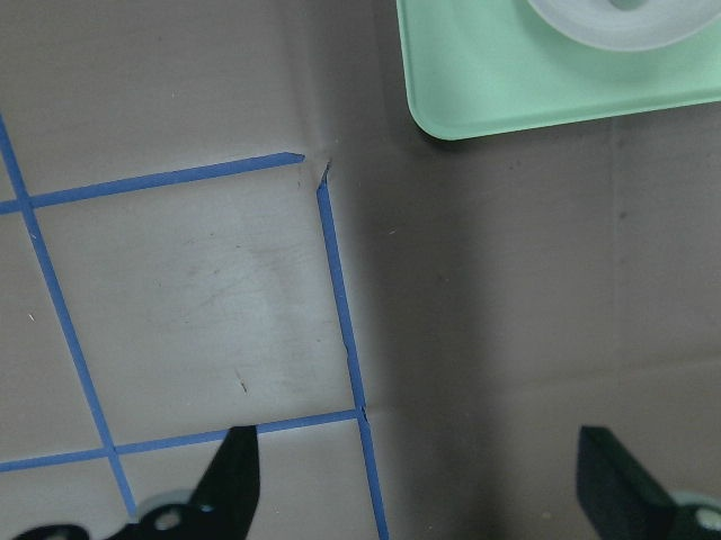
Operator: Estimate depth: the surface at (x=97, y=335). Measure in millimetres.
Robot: Approximately 459 millimetres.
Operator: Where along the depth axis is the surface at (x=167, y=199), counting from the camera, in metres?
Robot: Approximately 0.426 metres.
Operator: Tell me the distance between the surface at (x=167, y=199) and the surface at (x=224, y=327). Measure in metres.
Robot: Approximately 0.119 metres.
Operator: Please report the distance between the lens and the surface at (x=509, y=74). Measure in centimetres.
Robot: Approximately 40.6 centimetres.
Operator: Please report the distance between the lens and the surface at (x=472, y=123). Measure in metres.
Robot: Approximately 0.416 metres.
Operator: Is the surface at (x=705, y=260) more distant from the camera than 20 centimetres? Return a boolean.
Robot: True
